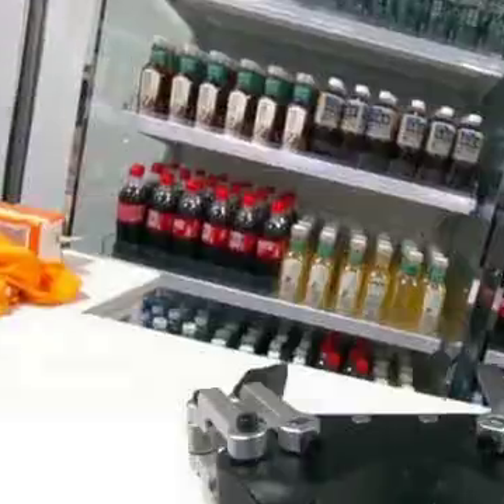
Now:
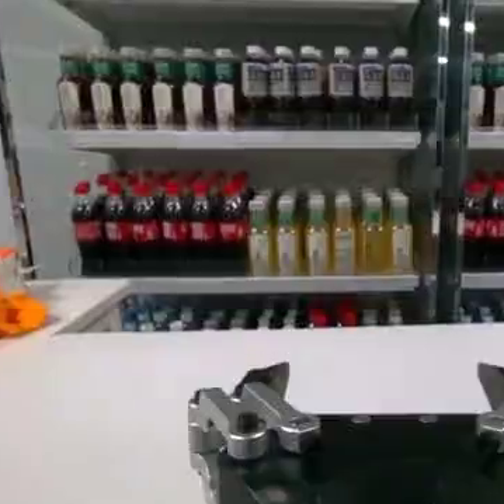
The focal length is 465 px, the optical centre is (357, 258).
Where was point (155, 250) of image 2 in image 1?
[190, 249]
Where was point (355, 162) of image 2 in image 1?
[403, 211]
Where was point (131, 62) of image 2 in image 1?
[216, 66]
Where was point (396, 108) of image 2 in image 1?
[458, 171]
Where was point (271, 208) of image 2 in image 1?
[312, 236]
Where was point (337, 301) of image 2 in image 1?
[353, 344]
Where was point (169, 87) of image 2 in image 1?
[245, 97]
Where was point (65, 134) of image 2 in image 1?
[135, 116]
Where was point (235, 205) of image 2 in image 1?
[277, 224]
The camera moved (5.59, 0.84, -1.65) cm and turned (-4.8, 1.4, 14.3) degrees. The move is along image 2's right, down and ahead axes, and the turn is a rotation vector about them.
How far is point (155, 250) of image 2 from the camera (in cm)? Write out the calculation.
Match in image 1: (190, 249)
Lens distortion: small
Without the rotation = (190, 249) rotated by (4.8, -1.4, -14.3) degrees = (175, 254)
Disparity in x = 175 - 155 = 20 px
Pixels from centre = 175 - 357 = -182 px
Depth = (focal length · move right - pixels from centre · move ahead) / disparity = (465 · 5.59 - (-182) · (-1.65)) / 20 = (2599.35 - 300.3) / 20 = 2299.05 / 20 = 115.0 cm
